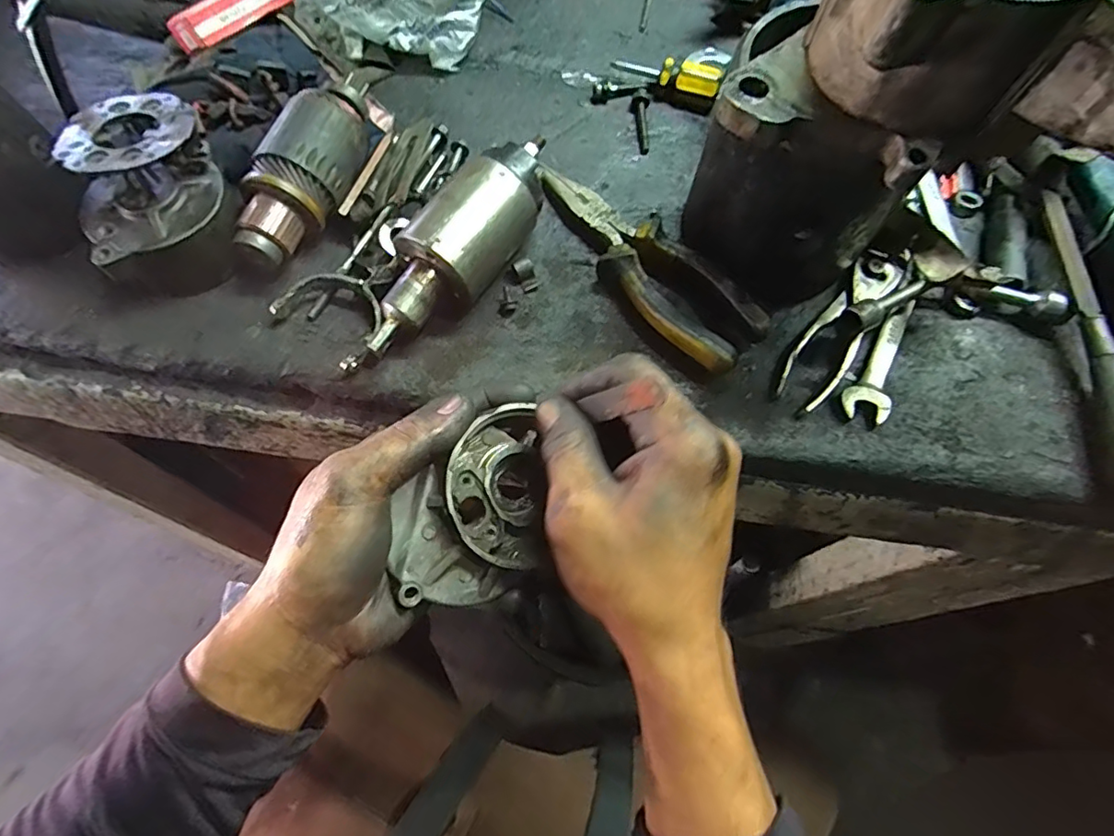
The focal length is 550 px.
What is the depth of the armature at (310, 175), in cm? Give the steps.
Edge pixels: (358, 80), (245, 263)
Actual size across the view ~ 13.4 cm
Size in the image = sqrt((358 - 245)**2 + (263 - 80)**2) = 215 px
Depth = focal length * actual size / size in the image = 550 * 13.4 / 215 = 34.3 cm
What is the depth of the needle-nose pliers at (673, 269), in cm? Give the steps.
Edge pixels: (536, 170), (740, 350)
Actual size across the view ~ 16.8 cm
Size in the image = sqrt((740 - 536)**2 + (350 - 170)**2) = 272 px
Depth = focal length * actual size / size in the image = 550 * 16.8 / 272 = 34.0 cm
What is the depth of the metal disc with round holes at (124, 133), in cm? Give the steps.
Edge pixels: (52, 147), (197, 118)
Actual size across the view ~ 8.0 cm
Size in the image = sqrt((197 - 52)**2 + (147 - 118)**2) = 148 px
Depth = focal length * actual size / size in the image = 550 * 8.0 / 148 = 29.7 cm
